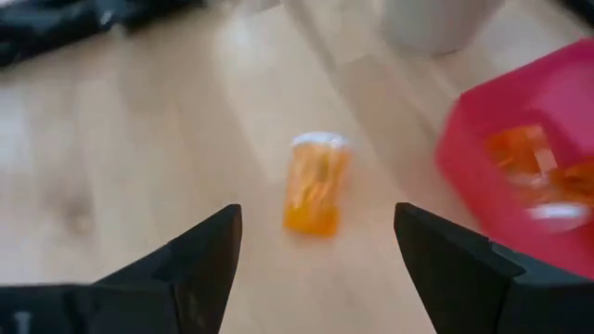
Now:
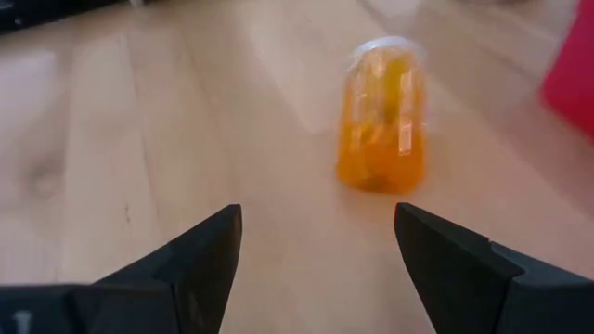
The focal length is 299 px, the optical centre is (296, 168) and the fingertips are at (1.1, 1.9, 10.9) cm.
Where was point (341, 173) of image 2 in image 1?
[287, 219]
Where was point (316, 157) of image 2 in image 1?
[272, 204]
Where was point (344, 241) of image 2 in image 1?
[289, 273]
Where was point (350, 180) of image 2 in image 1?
[294, 225]
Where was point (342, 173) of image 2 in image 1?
[288, 220]
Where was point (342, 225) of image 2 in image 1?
[287, 261]
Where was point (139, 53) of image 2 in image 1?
[131, 94]
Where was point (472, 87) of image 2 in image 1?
[389, 144]
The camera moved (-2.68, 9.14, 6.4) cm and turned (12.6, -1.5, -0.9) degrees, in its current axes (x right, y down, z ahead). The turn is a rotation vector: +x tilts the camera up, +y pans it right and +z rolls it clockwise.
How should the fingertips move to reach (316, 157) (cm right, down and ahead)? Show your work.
Match in image 1: (272, 204)
Lens distortion: small
With the camera's turn undone = (272, 204) rotated by (-12.6, 1.5, 0.9) degrees = (278, 273)
Shift in y = 273 - 157 = 116 px
Pixels from centre = 273 - 168 = 105 px
Depth = (focal length * move down - pixels from centre * move ahead) / shift = (299 * 9.14 - 105 * 6.4) / 116 = (2732.86 - 672) / 116 = 2060.86 / 116 = 17.8 cm
Right of the camera = (x - centre x) * depth / focal length = (316 - 296) * 17.8 / 299 = 1.2 cm
Down from the camera = (y - centre y) * depth / focal length = (157 - 168) * 17.8 / 299 = -0.7 cm
From the fingertips = (right, down, depth) - fingertips = (1.2, -0.7, 17.8) - (1.1, 1.9, 10.9) = (0.1, -2.6, 6.9) cm
Would closing now pinch that exact spot? no
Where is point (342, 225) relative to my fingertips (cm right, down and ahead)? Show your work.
Match in image 1: (287, 261)
Lens distortion: small
With the camera's turn undone = (287, 261) rotated by (-12.6, 1.5, 0.9) degrees = (292, 340)
Shift in y = 340 - 225 = 115 px
Pixels from centre = 340 - 168 = 172 px
Depth = (focal length * move down - pixels from centre * move ahead) / shift = (299 * 9.14 - 172 * 6.4) / 115 = (2732.86 - 1100.8) / 115 = 1632.06 / 115 = 14.2 cm
Right of the camera = (x - centre x) * depth / focal length = (342 - 296) * 14.2 / 299 = 2.2 cm
Down from the camera = (y - centre y) * depth / focal length = (225 - 168) * 14.2 / 299 = 2.7 cm
From the fingertips = (right, down, depth) - fingertips = (2.2, 2.7, 14.2) - (1.1, 1.9, 10.9) = (1.1, 0.8, 3.3) cm
Would closing now pinch that exact spot? no
